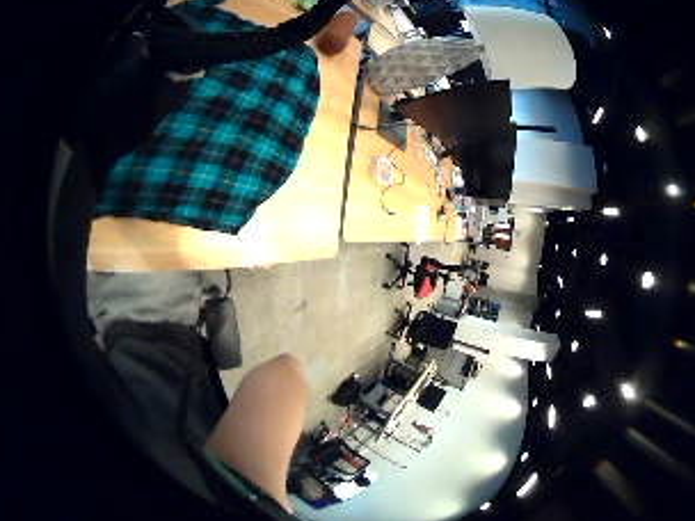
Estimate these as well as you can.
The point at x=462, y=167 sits 106 cm from the camera.
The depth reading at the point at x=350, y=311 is 205 cm.
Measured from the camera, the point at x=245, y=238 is 34 cm away.
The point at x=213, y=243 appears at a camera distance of 30 cm.
